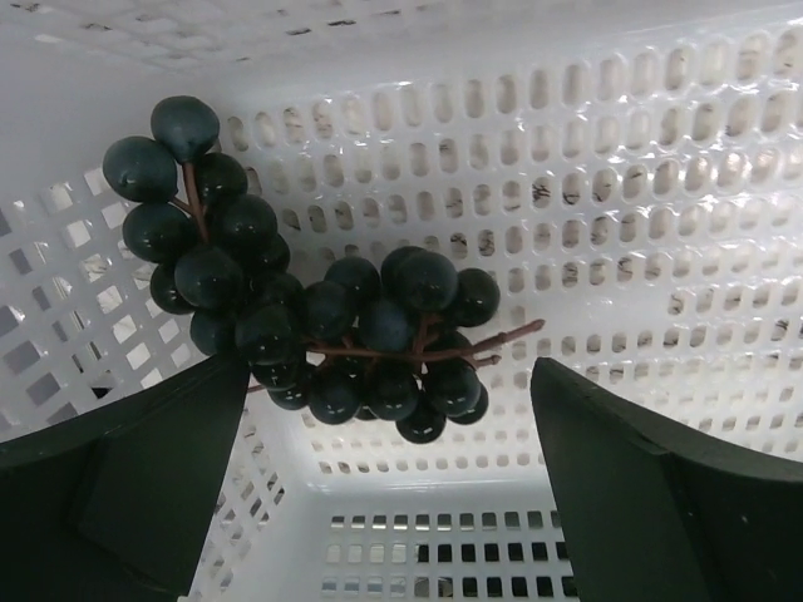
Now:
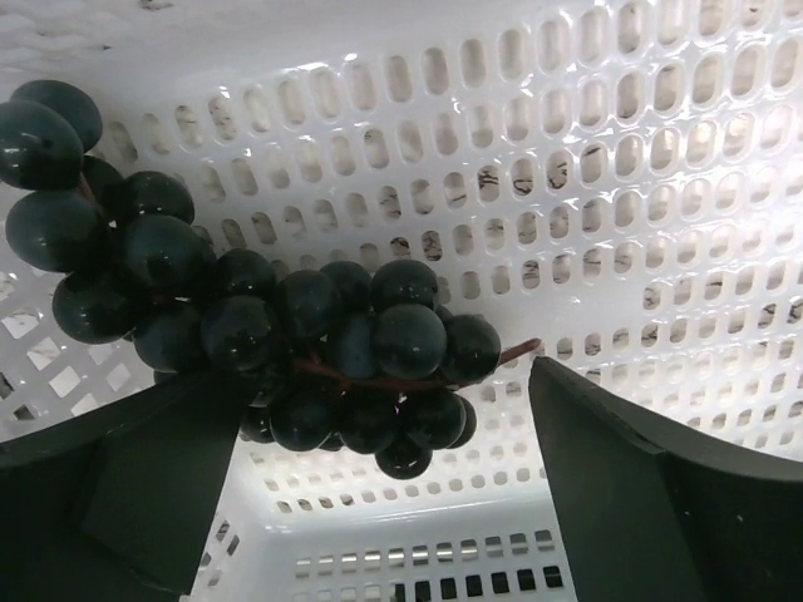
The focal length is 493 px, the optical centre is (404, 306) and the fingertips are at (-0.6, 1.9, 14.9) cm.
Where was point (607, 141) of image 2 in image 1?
[648, 163]
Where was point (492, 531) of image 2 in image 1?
[511, 506]
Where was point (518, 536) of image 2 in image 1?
[535, 513]
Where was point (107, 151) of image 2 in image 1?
[224, 143]
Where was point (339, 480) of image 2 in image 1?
[377, 448]
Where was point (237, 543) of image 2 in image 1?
[282, 495]
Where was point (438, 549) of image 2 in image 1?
[461, 518]
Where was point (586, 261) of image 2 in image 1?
[621, 268]
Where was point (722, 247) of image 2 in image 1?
[743, 264]
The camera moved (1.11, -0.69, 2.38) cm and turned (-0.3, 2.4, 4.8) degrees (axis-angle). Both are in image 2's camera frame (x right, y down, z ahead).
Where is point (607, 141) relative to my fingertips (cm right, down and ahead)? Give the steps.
Same point in image 1: (648, 163)
Lens distortion: small
With the camera's turn undone = (648, 163) rotated by (0.3, -2.4, -4.8) degrees = (611, 144)
Shift in x = 611 - 607 = 4 px, too small to triangulate
Estimated depth ≈ 13.3 cm
Right of the camera = (x - centre x) × depth / focal length = (607 - 404) × 13.3 / 493 = 5.5 cm
Down from the camera = (y - centre y) × depth / focal length = (141 - 306) × 13.3 / 493 = -4.5 cm
Offset = (right, down, depth) - fingertips = (5.5, -4.5, 13.3) - (-0.6, 1.9, 14.9) = (6.1, -6.4, -1.6) cm
If I closed now, would that point be between the fingertips? no
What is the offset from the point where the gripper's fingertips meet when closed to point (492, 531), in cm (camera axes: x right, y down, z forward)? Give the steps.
Same point in image 1: (511, 506)
Lens distortion: small
With the camera's turn undone = (511, 506) rotated by (0.3, -2.4, -4.8) degrees = (505, 493)
Shift in y = 493 - 531 = -38 px
Pixels from centre = 493 - 306 = 187 px
Depth = (focal length × move down - pixels from centre × move ahead) / shift = (493 × (-0.69) - 187 × 2.38) / (-38) = (-340.17 - 445.06) / (-38) = -785.23 / (-38) = 20.7 cm
Right of the camera = (x - centre x) × depth / focal length = (492 - 404) × 20.7 / 493 = 3.7 cm
Down from the camera = (y - centre y) × depth / focal length = (531 - 306) × 20.7 / 493 = 9.4 cm
Offset = (right, down, depth) - fingertips = (3.7, 9.4, 20.7) - (-0.6, 1.9, 14.9) = (4.3, 7.5, 5.8) cm
If I closed now, would that point be between the fingertips? no
